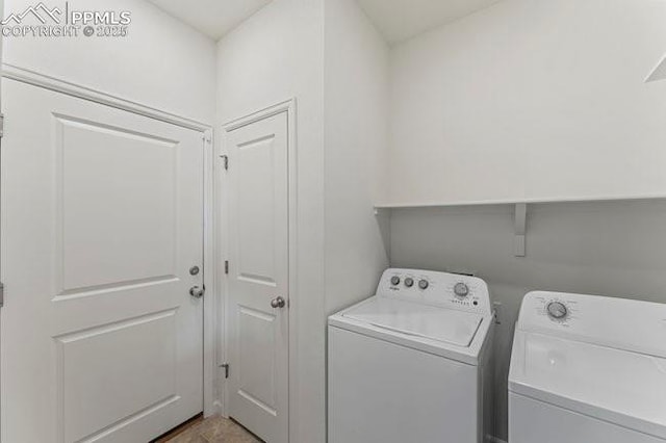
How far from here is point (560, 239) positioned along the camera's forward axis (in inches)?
57.6

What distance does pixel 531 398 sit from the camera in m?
0.86

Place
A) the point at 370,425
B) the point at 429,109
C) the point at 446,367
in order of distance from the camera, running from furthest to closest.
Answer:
the point at 429,109 > the point at 370,425 > the point at 446,367

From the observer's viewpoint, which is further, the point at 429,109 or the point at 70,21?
the point at 429,109

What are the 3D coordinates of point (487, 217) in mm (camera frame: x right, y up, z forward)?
(916, 22, 1667)

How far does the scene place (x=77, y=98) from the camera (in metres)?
1.39

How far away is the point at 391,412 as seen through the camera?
46.5 inches

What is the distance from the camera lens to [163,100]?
1707 mm

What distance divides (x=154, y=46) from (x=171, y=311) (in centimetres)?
160

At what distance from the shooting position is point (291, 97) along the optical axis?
1557 mm

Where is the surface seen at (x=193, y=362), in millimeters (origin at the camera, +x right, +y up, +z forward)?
(-922, -928, 1853)

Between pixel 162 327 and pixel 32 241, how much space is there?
2.54 feet

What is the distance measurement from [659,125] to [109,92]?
8.69 ft

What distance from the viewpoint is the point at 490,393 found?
55.3 inches

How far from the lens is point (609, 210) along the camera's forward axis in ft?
4.43

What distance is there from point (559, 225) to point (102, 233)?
2.38 meters

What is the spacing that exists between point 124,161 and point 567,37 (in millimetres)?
2424

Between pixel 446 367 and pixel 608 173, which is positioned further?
pixel 608 173

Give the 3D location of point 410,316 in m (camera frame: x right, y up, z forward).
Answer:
(0.39, -0.47, 1.40)

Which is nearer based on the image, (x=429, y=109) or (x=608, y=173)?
(x=608, y=173)

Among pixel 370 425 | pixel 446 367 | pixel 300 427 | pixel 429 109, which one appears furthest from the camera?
pixel 429 109

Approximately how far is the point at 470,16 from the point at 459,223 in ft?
4.16

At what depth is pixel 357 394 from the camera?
1289 millimetres
